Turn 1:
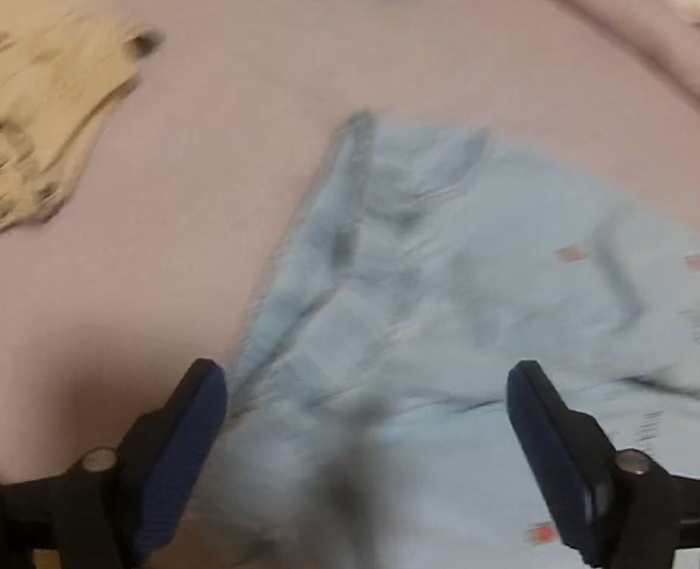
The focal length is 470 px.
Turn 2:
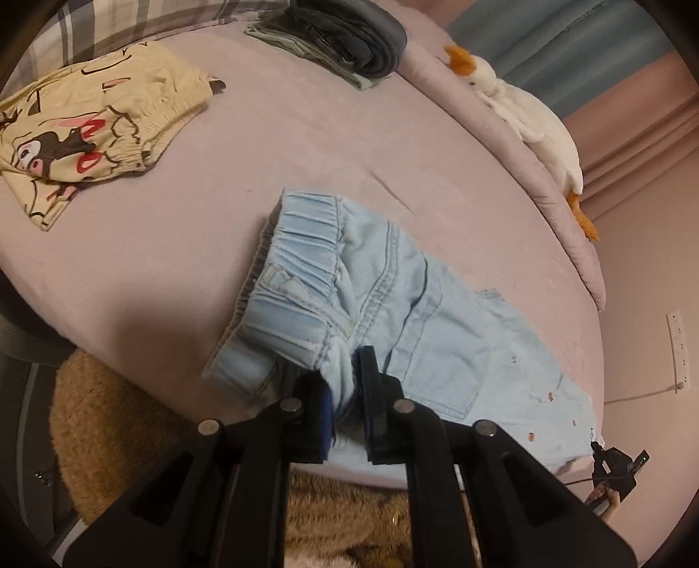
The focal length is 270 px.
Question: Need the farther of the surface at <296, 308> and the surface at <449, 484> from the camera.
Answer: the surface at <296, 308>

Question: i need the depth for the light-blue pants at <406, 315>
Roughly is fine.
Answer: 163 mm

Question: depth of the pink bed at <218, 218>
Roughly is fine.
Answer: 161 mm

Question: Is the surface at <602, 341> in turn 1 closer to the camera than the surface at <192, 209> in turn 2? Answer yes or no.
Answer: no

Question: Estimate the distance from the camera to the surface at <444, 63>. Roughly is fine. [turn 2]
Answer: 544 mm

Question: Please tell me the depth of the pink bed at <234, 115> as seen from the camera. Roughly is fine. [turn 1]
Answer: 250 mm

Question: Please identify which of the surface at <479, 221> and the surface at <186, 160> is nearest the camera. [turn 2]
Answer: the surface at <186, 160>

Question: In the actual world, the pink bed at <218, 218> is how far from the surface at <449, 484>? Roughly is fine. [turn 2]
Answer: 184 mm

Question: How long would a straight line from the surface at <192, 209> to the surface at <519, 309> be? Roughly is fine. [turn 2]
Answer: 399 mm

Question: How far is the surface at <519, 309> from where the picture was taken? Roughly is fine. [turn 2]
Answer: 329 mm

